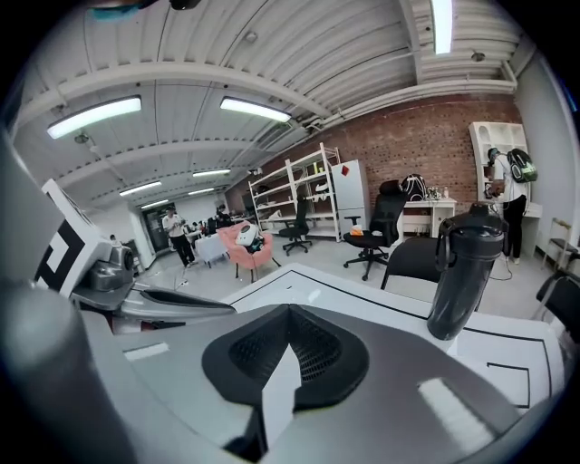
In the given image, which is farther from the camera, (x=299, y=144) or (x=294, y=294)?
(x=299, y=144)

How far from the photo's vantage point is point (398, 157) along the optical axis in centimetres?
191.5

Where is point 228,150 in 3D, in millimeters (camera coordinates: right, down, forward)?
(-1741, -2434, 3319)

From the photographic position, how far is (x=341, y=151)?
2629 millimetres

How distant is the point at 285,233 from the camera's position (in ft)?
8.984

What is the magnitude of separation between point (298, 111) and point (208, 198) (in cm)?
520.6

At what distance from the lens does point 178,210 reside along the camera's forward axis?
4793 millimetres

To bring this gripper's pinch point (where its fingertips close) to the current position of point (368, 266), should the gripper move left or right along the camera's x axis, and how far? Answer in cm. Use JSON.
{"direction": "right", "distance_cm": 93.7}

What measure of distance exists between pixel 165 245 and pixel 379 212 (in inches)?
287.92

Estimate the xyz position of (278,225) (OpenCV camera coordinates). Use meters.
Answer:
(-0.417, -0.414, 4.783)

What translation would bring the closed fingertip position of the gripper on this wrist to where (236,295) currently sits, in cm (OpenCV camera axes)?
(-16.3, 13.4, 29.5)

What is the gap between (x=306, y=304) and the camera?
1.044ft

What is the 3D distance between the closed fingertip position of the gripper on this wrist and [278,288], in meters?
0.320

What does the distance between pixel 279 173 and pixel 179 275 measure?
3.651 meters

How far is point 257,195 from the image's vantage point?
13.572 ft

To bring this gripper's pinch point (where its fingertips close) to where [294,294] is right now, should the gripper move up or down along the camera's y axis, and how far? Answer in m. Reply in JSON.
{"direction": "down", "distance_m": 0.106}

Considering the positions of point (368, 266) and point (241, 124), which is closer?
point (368, 266)

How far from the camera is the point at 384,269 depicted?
59.66 inches

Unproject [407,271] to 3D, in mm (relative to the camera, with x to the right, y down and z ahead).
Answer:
(524, 154, 498)

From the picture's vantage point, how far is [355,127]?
2210 millimetres

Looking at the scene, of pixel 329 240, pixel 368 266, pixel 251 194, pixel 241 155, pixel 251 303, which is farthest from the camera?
pixel 251 194

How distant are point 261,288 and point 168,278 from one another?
12.337 feet

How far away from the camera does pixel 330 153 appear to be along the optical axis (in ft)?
8.315

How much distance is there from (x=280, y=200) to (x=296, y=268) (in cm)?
408.0

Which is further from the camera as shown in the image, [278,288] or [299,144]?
[299,144]

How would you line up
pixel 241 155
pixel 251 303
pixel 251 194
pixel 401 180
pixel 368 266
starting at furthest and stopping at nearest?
pixel 251 194
pixel 241 155
pixel 401 180
pixel 368 266
pixel 251 303

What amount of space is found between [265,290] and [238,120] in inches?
124.87
